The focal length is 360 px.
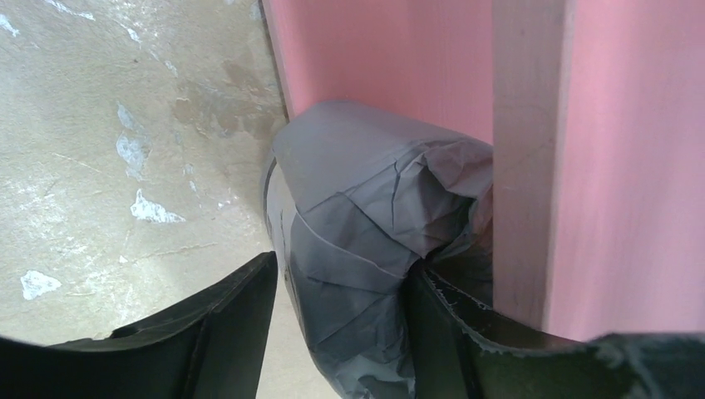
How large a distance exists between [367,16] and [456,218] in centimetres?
14.5

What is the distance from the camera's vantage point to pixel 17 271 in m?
0.193

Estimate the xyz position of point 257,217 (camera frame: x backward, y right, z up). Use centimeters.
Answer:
(-24.4, -6.8, -1.1)

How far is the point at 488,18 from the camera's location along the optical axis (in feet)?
0.789

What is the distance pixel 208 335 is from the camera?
0.254ft

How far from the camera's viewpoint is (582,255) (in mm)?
72

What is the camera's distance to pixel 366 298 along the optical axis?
11.9 centimetres

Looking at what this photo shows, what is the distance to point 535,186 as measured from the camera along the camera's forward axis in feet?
0.218

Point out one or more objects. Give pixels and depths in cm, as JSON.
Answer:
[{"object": "wooden post", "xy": [529, 150], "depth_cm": 6.5}, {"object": "grey roll", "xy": [357, 216], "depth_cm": 11.2}, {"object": "shelf", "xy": [399, 58], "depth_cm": 22.2}]

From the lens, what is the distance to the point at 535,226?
0.069m

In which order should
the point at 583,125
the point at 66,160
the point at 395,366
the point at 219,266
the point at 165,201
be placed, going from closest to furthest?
the point at 583,125 → the point at 395,366 → the point at 66,160 → the point at 165,201 → the point at 219,266

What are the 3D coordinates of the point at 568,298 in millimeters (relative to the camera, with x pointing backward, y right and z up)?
(-75, 45, -20)

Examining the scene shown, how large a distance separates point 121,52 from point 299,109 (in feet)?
0.312

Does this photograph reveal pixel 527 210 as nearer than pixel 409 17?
Yes

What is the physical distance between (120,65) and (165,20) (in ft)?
0.109

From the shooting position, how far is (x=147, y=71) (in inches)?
7.54

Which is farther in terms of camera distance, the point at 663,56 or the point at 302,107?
the point at 302,107

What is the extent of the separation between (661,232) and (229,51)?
21.2 cm
